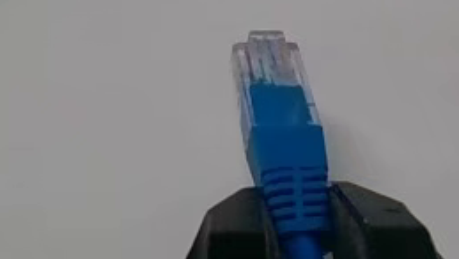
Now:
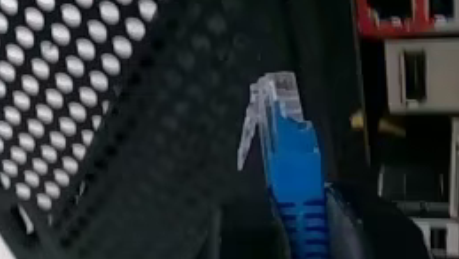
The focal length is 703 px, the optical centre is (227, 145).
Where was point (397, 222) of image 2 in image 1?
on the gripper
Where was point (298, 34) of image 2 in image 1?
out of view
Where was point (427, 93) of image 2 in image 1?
out of view
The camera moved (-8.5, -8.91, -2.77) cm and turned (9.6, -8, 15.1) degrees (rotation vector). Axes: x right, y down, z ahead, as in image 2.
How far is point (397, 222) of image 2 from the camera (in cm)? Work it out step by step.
In image 1: it moves with the camera, so can't triangulate
Depth by eye ≈ 8.0 cm
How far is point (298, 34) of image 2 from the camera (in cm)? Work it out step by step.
In image 1: out of view, so can't triangulate
Depth by eye ≈ 17.0 cm
